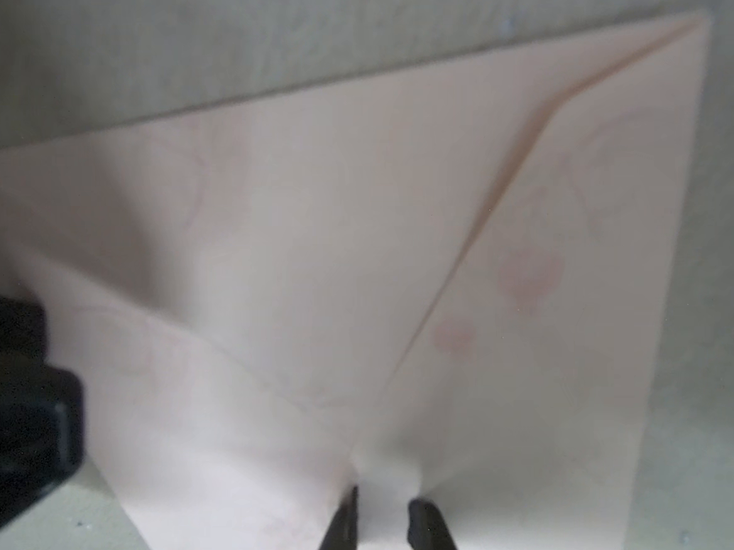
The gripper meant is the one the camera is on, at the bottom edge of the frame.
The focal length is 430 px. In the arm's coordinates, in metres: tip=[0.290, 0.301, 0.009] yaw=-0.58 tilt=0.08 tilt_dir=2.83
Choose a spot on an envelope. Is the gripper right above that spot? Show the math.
Envelope: pixel (349, 279)
Going straight down, the gripper lands at: (381, 538)
Offset right in the picture ≈ -0.004 m
Offset up in the picture ≈ 0.063 m
Picture right, in the arm's axes = (cos(yaw), sin(yaw)) = (cos(-0.58), sin(-0.58)) = (0.836, -0.548)
Picture up, in the arm's axes = (-sin(yaw), cos(yaw)) = (0.548, 0.836)
Move = offset right × picture right + offset up × picture up = -0.004 × (0.836, -0.548) + 0.063 × (0.548, 0.836) = (0.031, 0.055) m
Target = tip + move = (0.290, 0.301) + (0.031, 0.055) = (0.321, 0.356) m
Distance to move = √(0.031² + 0.055²) = 0.063 m
Lined up (within 0.02 m)? 0.063 ≥ 0.02, so no
